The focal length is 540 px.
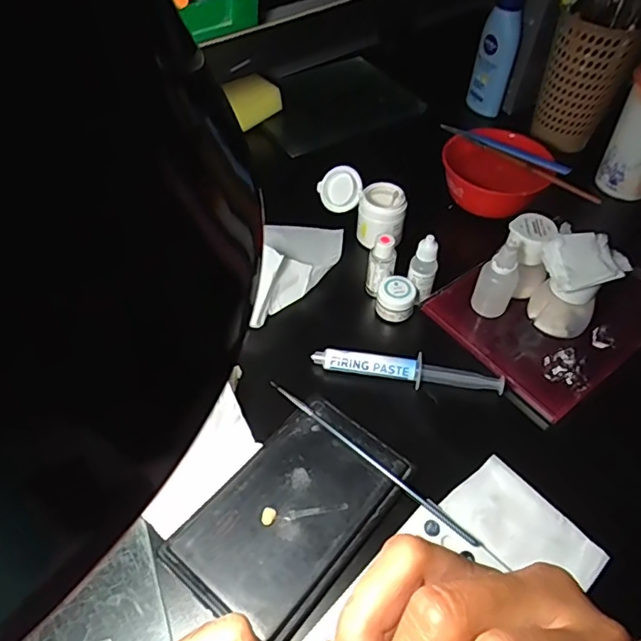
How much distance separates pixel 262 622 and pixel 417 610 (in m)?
0.183

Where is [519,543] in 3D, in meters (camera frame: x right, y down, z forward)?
(0.129, 0.145, 0.348)

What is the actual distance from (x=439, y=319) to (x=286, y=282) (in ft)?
0.447

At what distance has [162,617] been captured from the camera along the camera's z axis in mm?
323

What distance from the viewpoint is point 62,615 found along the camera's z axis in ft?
1.059

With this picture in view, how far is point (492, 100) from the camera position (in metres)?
0.671

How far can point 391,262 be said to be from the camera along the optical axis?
472 mm

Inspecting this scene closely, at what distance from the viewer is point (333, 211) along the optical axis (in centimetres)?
52.8

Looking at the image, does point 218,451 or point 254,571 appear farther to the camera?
point 218,451

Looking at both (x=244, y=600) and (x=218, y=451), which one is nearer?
(x=244, y=600)

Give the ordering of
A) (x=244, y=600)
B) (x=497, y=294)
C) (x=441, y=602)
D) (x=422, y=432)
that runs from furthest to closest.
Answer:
(x=497, y=294)
(x=422, y=432)
(x=244, y=600)
(x=441, y=602)

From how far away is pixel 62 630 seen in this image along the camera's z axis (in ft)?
1.043

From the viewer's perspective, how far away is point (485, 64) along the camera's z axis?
650mm

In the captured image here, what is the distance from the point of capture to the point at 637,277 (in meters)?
0.491

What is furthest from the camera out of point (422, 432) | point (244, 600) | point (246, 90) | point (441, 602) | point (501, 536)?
point (246, 90)

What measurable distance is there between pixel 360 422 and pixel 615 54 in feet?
1.479

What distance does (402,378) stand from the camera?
1.399 ft

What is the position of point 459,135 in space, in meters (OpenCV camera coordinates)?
(0.144, -0.190, 0.561)

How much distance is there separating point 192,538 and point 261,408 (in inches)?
4.23

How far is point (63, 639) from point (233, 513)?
11.5cm

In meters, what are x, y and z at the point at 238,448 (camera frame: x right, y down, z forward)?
(-0.058, 0.091, 0.387)

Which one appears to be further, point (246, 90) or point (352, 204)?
point (246, 90)

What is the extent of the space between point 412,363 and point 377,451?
0.079 metres
